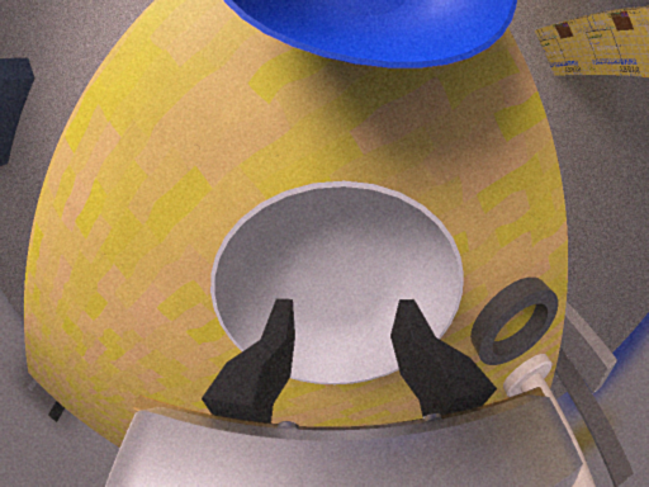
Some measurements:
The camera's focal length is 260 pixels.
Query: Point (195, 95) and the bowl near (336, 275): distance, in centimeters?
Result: About 16.6cm apart.
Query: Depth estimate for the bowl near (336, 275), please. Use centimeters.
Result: Depth: 19.2cm.
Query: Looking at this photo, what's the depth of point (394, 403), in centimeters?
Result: That's 29.3cm.
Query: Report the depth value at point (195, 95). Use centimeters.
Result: Close to 13.6cm.
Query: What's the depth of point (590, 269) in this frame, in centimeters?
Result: I'd say 114.0cm.
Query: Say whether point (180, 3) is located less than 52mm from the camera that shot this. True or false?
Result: False.
